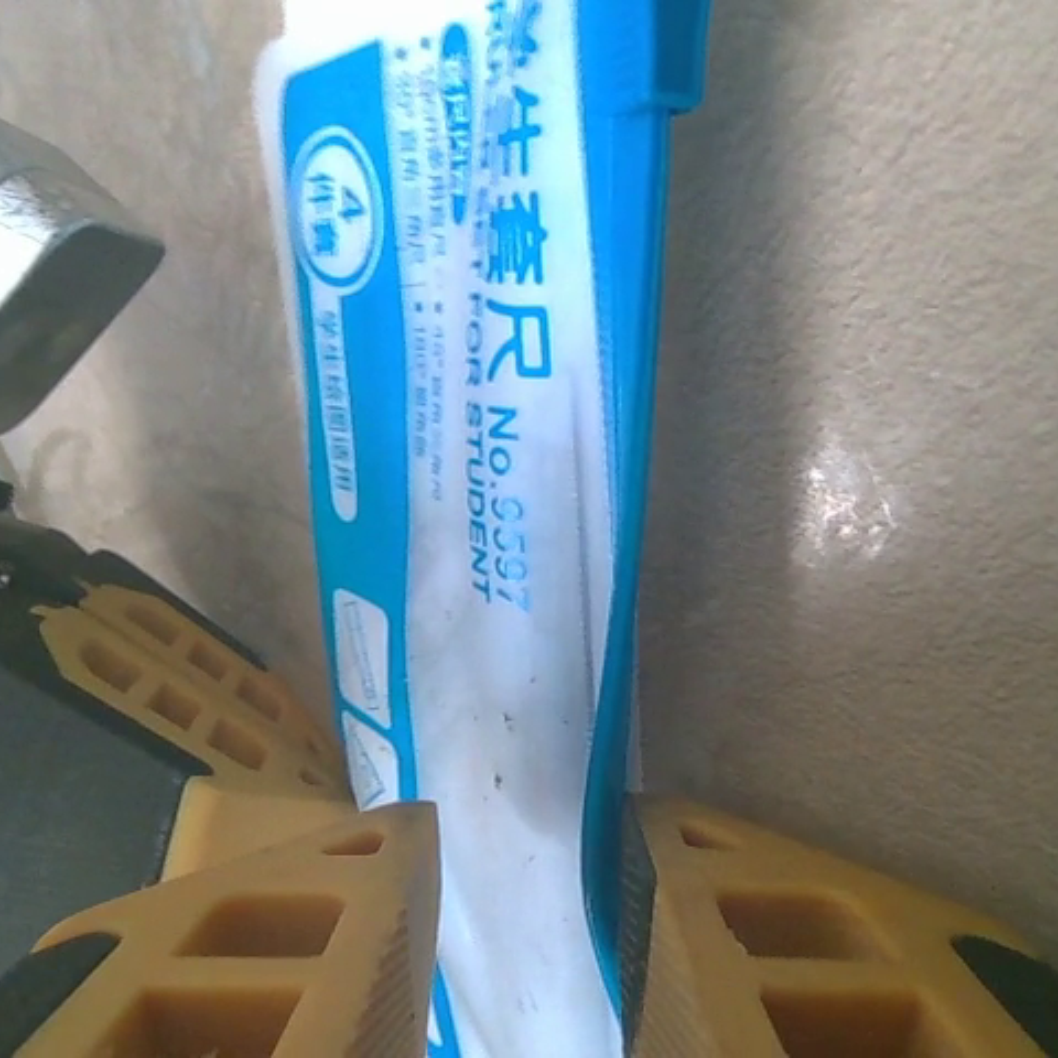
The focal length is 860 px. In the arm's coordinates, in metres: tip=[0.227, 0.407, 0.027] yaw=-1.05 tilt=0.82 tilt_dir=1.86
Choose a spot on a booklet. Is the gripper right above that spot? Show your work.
Booklet: pixel (468, 441)
Where the gripper would land: (586, 829)
Gap right in the picture ~ -0.017 m
Gap up in the picture ~ 0.042 m
Picture right, in the arm's axes = (cos(yaw), sin(yaw)) = (cos(-1.05), sin(-1.05)) = (0.498, -0.867)
Picture up, in the arm's axes = (-sin(yaw), cos(yaw)) = (0.867, 0.498)
Move = gap right * picture right + gap up * picture up = -0.017 * (0.498, -0.867) + 0.042 * (0.867, 0.498) = (0.028, 0.036) m
Target = tip + move = (0.227, 0.407) + (0.028, 0.036) = (0.255, 0.443) m
Length of the move = sqrt(0.028**2 + 0.036**2) = 0.046 m
Lined up (within 0.02 m)? 0.046 >= 0.02, so no
